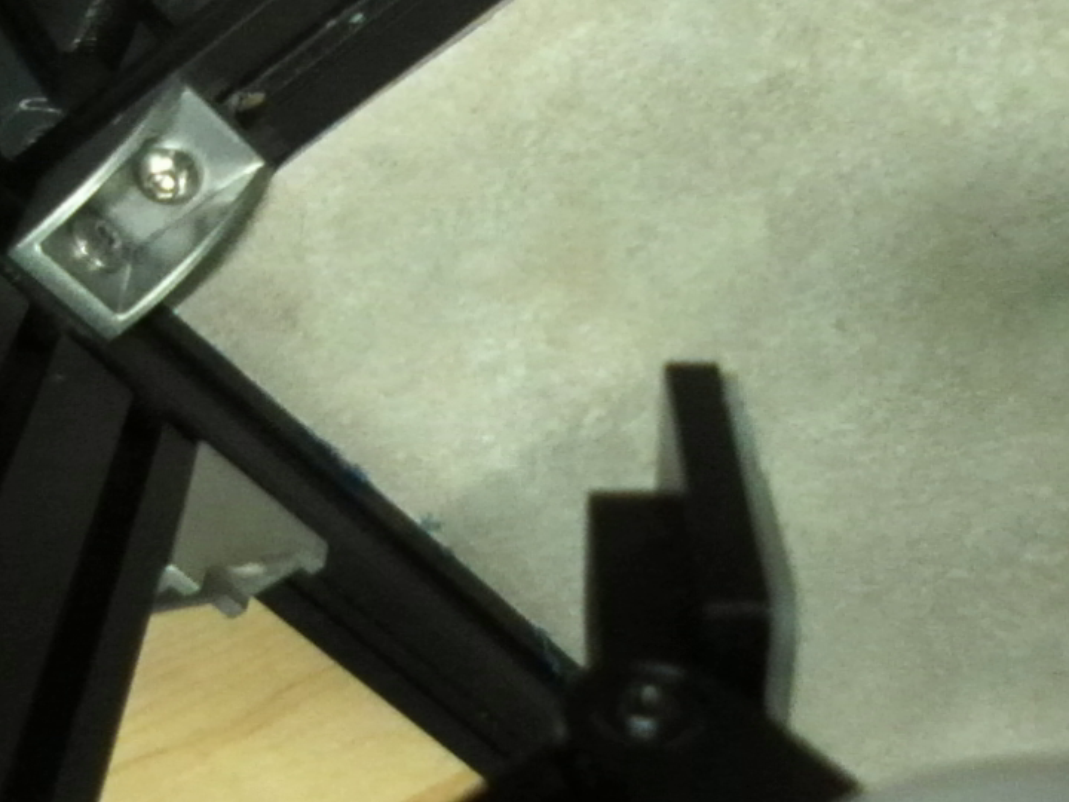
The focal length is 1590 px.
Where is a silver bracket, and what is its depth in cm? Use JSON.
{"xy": [152, 198], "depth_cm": 22.6}
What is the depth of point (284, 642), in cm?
29.4
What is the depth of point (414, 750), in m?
0.314
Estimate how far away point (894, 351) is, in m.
0.252
